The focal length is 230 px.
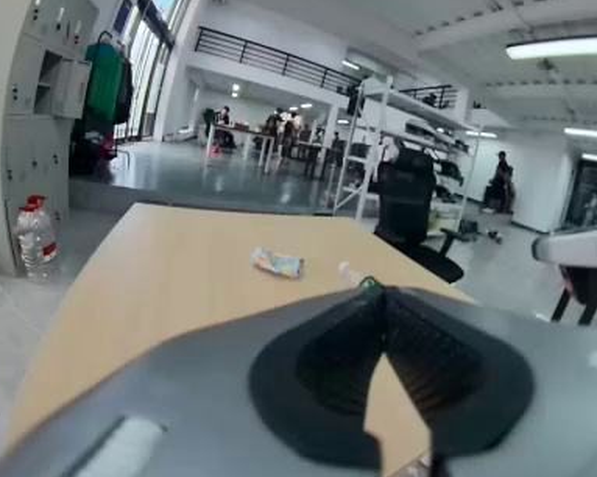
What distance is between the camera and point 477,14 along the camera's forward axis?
108.7 centimetres

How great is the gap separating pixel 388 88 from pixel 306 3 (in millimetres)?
1283

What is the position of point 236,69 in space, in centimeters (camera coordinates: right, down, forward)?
(-186.2, -411.7, 514.9)

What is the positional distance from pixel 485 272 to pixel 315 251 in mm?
2504

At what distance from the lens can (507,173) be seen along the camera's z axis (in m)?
3.421

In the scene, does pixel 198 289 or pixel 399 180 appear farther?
pixel 399 180

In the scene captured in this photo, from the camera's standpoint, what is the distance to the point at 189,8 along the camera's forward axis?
3861mm

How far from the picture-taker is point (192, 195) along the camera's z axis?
8.373ft

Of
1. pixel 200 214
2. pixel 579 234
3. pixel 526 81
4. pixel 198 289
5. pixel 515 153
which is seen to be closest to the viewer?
pixel 579 234

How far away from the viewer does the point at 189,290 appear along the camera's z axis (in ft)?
1.850

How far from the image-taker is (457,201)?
284.9cm

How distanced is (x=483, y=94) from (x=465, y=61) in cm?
88.8

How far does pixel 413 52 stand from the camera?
6.720 feet

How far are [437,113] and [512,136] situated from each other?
3.491 metres

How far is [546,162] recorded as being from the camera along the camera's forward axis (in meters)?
2.935

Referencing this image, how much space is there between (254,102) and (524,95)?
6.299m

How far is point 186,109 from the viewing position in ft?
19.303

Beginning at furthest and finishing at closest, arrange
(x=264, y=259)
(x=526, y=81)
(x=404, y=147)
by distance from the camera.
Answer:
(x=526, y=81) → (x=404, y=147) → (x=264, y=259)

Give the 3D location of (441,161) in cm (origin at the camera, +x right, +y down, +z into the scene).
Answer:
(181.3, -94.1, 249.7)

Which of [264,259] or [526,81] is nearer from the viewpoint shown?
[264,259]

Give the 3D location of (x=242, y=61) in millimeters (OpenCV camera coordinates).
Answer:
(-1737, -4350, 5102)

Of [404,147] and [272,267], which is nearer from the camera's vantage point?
[272,267]

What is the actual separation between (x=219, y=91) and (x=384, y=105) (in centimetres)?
566.1
